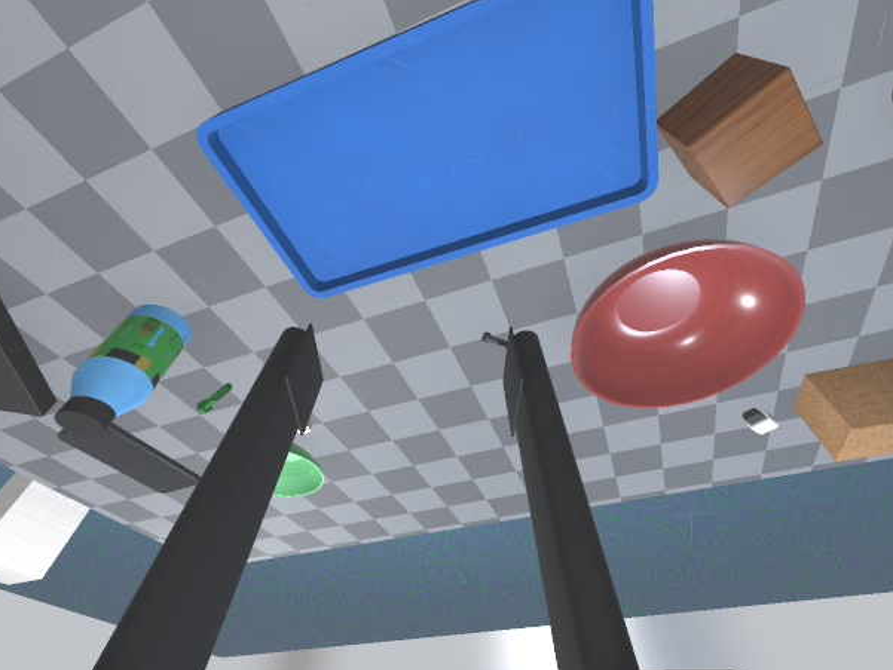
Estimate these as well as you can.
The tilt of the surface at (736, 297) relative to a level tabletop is 40°.
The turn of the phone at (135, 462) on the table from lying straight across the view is 65°.
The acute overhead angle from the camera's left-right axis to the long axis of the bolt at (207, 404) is 42°.
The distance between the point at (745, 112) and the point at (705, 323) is 193 millimeters.
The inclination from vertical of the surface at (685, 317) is 86°.
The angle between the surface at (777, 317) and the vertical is 23°.
